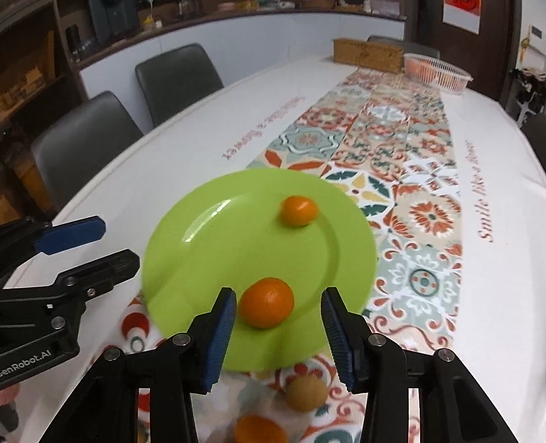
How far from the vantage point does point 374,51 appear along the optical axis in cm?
64.6

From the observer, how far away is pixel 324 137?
37.0 cm

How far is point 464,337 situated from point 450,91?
0.80m

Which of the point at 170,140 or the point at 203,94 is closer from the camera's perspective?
the point at 170,140

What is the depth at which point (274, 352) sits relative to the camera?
0.15 metres

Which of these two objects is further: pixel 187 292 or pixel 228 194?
pixel 228 194

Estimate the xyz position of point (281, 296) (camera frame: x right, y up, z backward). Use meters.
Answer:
(0.006, -0.052, -0.163)

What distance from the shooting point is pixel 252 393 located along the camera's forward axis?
0.489 ft

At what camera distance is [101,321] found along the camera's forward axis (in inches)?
7.64

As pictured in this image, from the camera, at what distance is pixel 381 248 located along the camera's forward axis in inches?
8.77

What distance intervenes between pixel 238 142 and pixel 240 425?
0.38 meters

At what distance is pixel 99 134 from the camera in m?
0.62

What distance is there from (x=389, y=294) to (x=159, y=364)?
0.625ft

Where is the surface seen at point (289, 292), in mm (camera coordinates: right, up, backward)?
(12, -51, -169)

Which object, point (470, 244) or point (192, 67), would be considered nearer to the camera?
point (470, 244)

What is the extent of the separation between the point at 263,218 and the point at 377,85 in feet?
1.87

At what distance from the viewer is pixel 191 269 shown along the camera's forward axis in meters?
0.22
